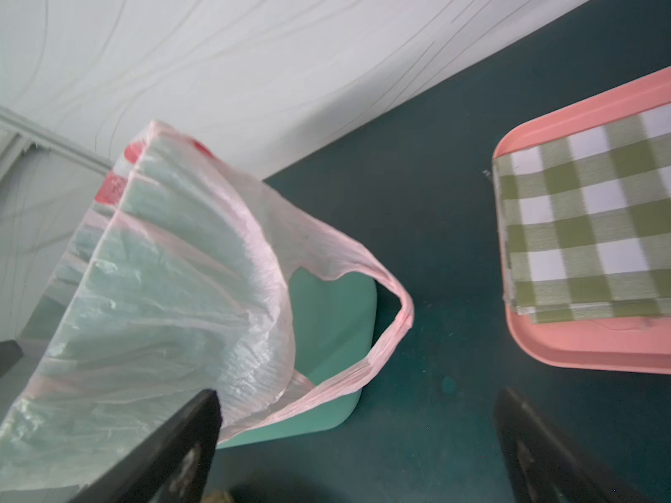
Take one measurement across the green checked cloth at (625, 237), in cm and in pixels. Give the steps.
True span ≈ 15.6 cm
Edge pixels: (620, 120), (629, 316)
Apparent span = √((629 - 620)² + (316 - 120)²) = 196 px
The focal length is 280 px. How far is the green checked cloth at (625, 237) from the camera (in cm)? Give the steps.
Depth = focal length × true span / apparent span = 280 × 15.6 / 196 = 22.3 cm
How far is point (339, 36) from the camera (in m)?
0.40
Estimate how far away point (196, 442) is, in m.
0.08
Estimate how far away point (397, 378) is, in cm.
29.4
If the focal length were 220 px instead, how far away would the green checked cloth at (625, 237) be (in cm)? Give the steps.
Depth = focal length × true span / apparent span = 220 × 15.6 / 196 = 17.5 cm
